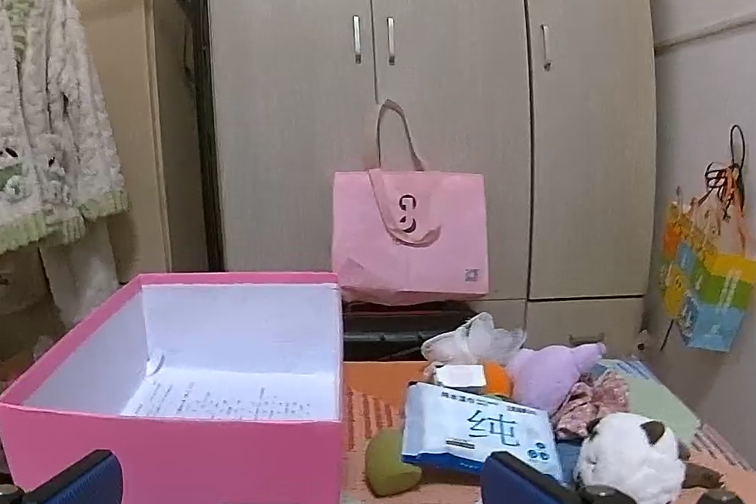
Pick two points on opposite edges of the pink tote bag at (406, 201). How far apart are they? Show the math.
Actual size ≈ 31.6 cm
Opposite edges: (333, 204), (484, 199)
Size in the image = √((484 - 333)² + (204 - 199)²) = 151 px
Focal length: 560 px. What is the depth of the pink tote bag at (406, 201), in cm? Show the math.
Depth = focal length · actual size / size in the image = 560 · 31.6 / 151 = 117.2 cm
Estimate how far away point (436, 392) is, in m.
0.430
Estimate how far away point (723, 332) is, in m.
0.831
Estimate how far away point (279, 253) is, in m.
1.263
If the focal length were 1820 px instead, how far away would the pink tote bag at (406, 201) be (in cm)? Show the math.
Depth = focal length · actual size / size in the image = 1820 · 31.6 / 151 = 380.9 cm
